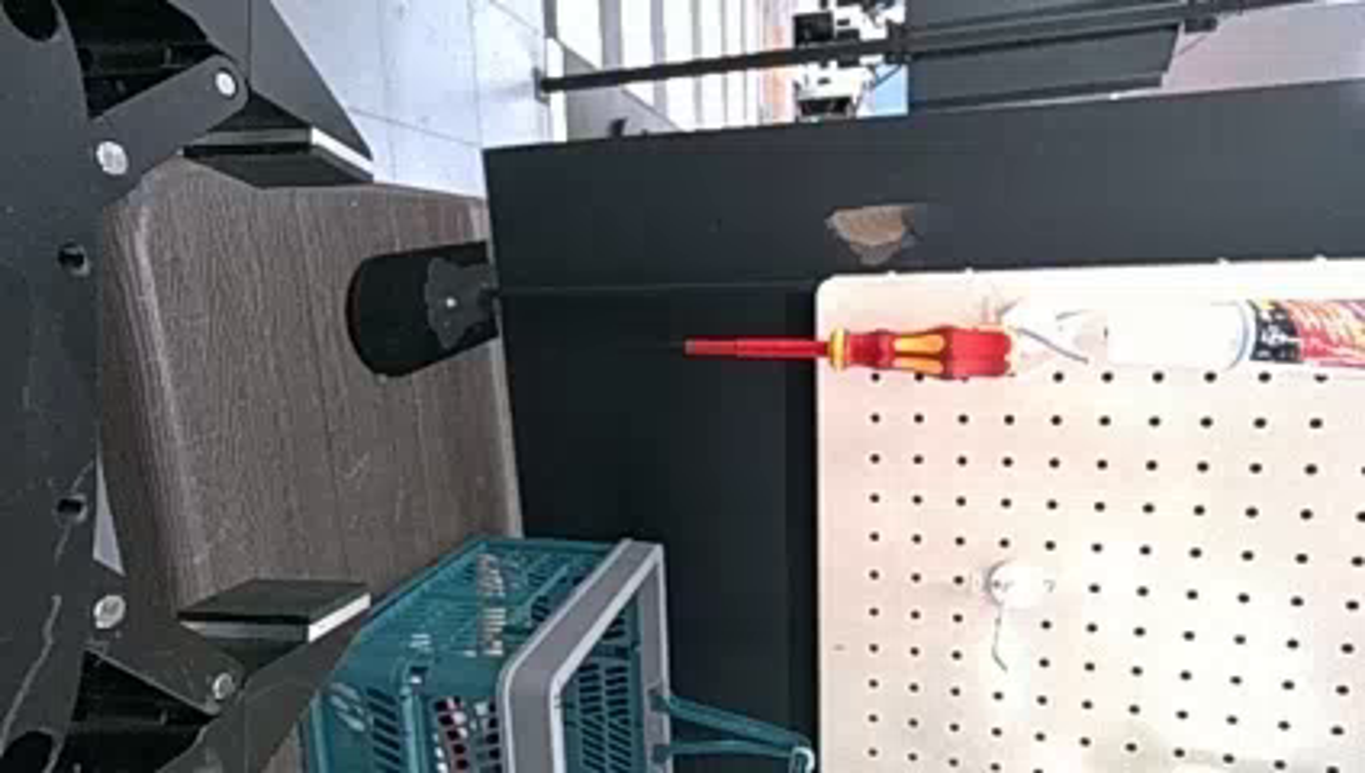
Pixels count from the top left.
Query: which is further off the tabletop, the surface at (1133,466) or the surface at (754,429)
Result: the surface at (1133,466)
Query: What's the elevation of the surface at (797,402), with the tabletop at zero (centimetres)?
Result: 25.1 cm
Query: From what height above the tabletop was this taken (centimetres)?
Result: 31.6 cm
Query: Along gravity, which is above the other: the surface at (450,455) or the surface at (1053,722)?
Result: the surface at (1053,722)
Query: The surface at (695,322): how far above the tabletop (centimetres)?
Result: 17.4 cm
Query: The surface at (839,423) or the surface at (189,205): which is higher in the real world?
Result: the surface at (839,423)
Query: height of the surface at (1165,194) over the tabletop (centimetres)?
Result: 49.7 cm
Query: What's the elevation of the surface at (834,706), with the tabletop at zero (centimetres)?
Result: 27.8 cm
